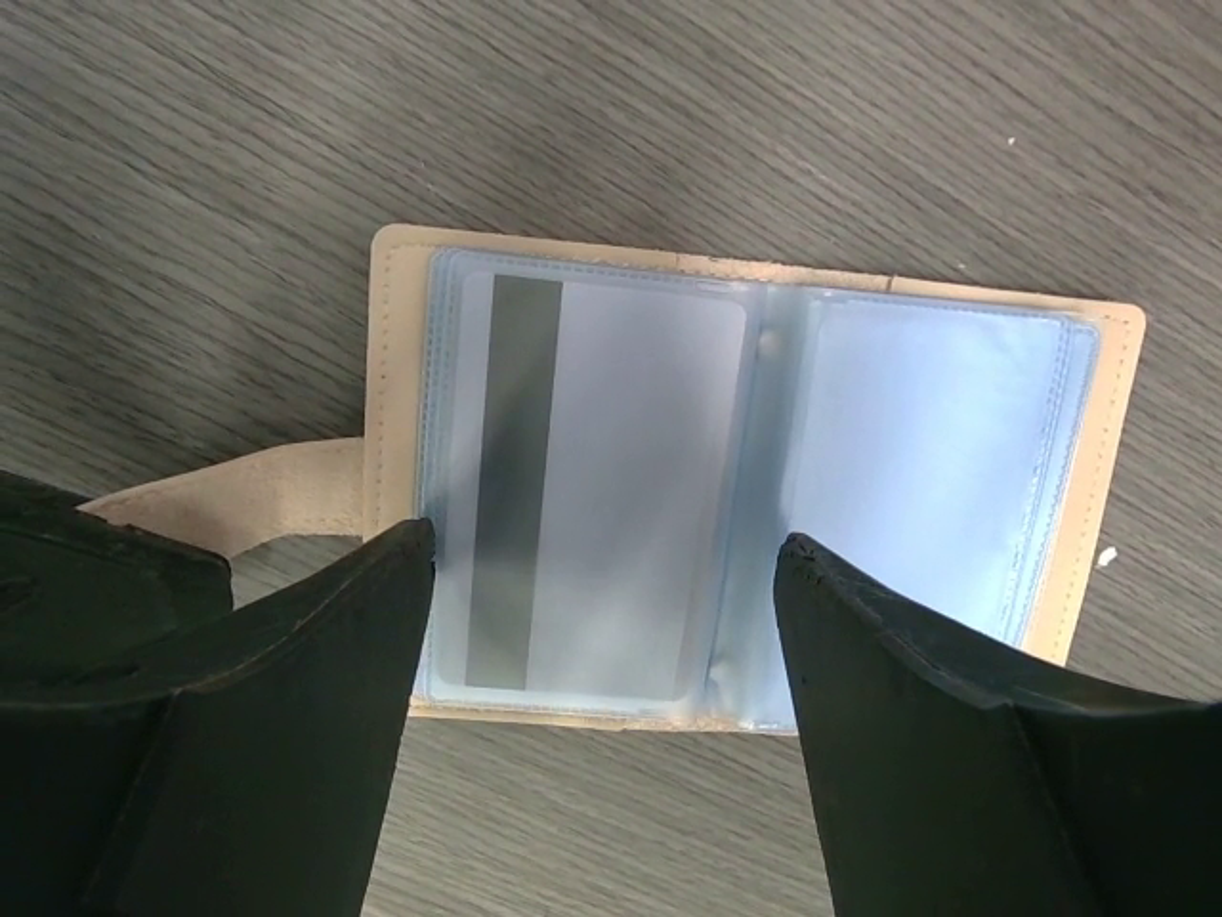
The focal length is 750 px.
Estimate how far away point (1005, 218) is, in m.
0.152
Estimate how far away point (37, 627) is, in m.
0.111
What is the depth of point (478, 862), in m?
0.177
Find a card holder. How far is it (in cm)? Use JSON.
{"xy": [634, 430], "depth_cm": 15.0}
